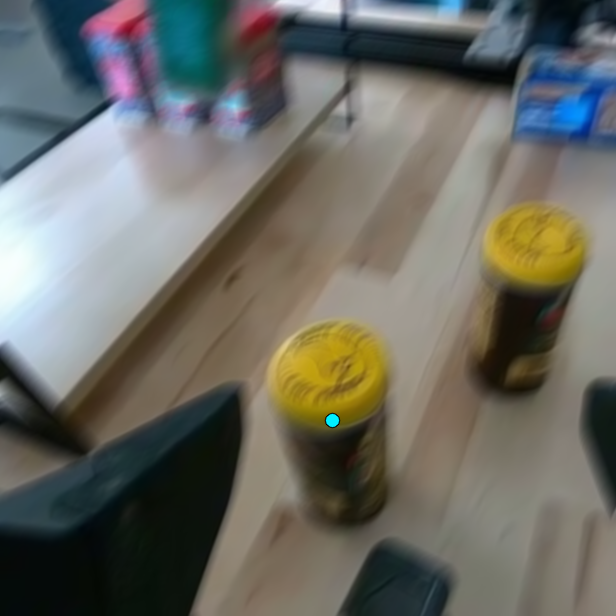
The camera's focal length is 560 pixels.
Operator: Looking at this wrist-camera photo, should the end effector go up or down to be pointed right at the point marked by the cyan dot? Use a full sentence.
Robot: Per the wrist feed, pointing the jaws at the point marked by the cyan dot needs a move down.
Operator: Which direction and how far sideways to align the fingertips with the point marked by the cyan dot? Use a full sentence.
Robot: Lining my fingers up with the point marked by the cyan dot takes a sideways move of 20 mm to the left.
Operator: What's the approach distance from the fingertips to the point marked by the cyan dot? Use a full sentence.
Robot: The point marked by the cyan dot lies ahead of the gripper tips, along the gripper axis, by 88 mm.
